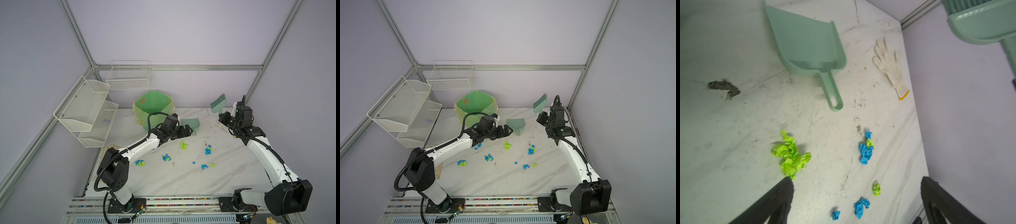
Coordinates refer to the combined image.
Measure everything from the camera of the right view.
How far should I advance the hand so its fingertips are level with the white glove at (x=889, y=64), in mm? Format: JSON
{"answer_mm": 418}
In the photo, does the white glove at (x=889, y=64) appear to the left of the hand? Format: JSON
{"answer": false}
